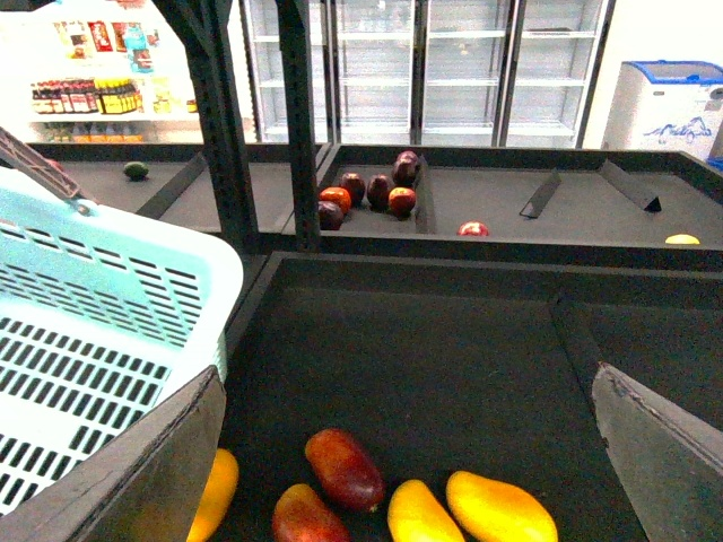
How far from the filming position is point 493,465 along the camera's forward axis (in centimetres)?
54.8

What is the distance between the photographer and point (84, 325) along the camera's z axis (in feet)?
1.601

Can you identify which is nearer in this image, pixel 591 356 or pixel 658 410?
pixel 658 410

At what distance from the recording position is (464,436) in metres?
0.586

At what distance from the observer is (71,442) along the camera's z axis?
16.33 inches

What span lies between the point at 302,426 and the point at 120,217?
1.215 ft

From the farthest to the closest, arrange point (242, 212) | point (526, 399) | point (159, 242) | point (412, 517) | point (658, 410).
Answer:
point (242, 212), point (526, 399), point (412, 517), point (159, 242), point (658, 410)

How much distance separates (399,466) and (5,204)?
1.575ft

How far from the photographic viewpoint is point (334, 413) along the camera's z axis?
2.034 ft

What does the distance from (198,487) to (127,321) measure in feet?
1.412

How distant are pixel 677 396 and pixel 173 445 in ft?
2.504

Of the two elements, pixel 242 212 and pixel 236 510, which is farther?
pixel 242 212

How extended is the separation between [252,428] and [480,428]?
11.81 inches

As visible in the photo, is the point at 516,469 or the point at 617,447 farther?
the point at 516,469

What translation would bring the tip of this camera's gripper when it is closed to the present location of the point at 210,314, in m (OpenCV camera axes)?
(-0.106, 0.002, 0.191)

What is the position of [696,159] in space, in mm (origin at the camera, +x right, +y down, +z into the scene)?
(988, -345, 1316)

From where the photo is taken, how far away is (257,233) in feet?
3.130

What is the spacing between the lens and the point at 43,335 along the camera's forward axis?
18.77 inches

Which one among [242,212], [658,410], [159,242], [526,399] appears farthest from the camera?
[242,212]

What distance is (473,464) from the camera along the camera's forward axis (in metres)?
0.549

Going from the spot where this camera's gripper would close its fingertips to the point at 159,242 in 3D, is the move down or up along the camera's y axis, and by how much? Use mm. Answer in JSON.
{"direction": "up", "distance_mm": 48}

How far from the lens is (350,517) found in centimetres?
48.6

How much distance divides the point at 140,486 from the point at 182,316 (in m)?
0.365

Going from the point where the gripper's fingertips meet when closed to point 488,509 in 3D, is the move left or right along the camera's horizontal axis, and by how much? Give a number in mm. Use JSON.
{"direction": "right", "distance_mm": 123}

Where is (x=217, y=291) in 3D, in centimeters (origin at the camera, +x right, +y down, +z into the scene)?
(-9.8, 1.0, 30.4)

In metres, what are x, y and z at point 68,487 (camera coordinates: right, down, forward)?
(-0.043, 0.031, 0.065)

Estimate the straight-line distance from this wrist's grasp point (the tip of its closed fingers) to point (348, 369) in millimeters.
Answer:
615
